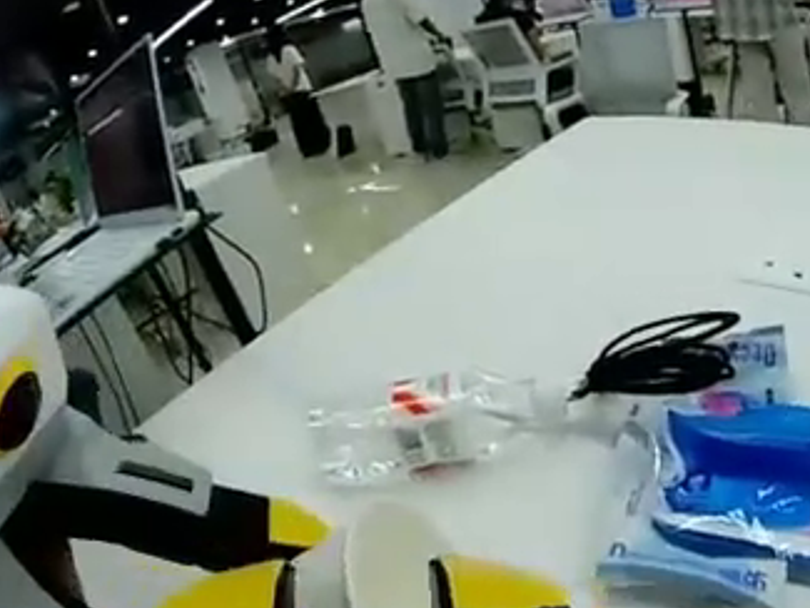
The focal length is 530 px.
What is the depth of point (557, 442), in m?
0.331
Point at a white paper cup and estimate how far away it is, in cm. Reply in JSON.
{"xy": [365, 599], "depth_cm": 12.0}
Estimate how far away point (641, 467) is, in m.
0.272
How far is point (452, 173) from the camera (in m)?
3.450
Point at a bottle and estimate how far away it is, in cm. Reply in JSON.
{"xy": [447, 419], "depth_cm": 31.8}
